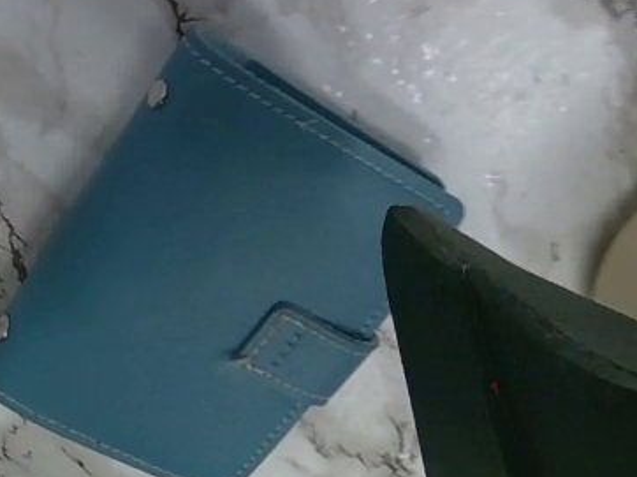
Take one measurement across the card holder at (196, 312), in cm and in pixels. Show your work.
Actual span ≈ 8.0 cm
Edges: (78, 196), (347, 376)
Span in the image = √((347 - 78)² + (376 - 196)²) = 324 px
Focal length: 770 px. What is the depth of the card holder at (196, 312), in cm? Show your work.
Distance from the camera = focal length · actual span / span in the image = 770 · 8.0 / 324 = 19.0 cm
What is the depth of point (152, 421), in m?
0.192
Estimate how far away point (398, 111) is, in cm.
18.4
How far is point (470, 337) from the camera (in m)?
0.103
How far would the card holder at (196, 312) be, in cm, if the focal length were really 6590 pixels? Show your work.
Distance from the camera = focal length · actual span / span in the image = 6590 · 8.0 / 324 = 162.7 cm
